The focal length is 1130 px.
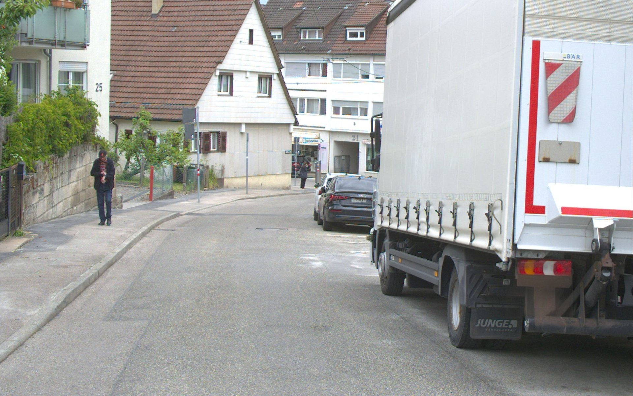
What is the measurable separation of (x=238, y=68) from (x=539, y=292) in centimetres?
5116

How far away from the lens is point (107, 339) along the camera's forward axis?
409 inches

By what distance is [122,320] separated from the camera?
11631 mm

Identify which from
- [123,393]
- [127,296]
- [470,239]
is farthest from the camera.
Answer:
[127,296]

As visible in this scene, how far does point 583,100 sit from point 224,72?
50.2m

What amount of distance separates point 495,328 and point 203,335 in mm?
2831

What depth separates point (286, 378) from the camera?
848cm

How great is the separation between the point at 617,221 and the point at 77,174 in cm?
2180

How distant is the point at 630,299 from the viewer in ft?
32.6

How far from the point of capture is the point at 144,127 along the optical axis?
57.9m

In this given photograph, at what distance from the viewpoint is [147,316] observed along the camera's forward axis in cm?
1191

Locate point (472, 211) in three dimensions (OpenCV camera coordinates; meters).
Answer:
(1.27, 0.14, 9.07)

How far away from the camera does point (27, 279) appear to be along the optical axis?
14.1 m

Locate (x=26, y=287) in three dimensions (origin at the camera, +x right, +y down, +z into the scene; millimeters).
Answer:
(-3359, 1080, 13191)

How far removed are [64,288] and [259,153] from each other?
47283 millimetres

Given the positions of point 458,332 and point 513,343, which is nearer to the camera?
point 513,343

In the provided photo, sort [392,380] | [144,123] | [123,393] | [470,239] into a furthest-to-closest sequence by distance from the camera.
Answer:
1. [144,123]
2. [470,239]
3. [392,380]
4. [123,393]

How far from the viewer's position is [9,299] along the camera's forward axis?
12145 mm

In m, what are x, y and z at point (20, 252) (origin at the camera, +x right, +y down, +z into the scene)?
(-4.52, 0.89, 17.40)

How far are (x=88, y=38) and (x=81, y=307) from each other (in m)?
18.5

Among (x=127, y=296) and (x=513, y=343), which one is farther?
(x=127, y=296)

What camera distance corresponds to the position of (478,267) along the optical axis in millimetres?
9475

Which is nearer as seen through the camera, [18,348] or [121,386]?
[121,386]
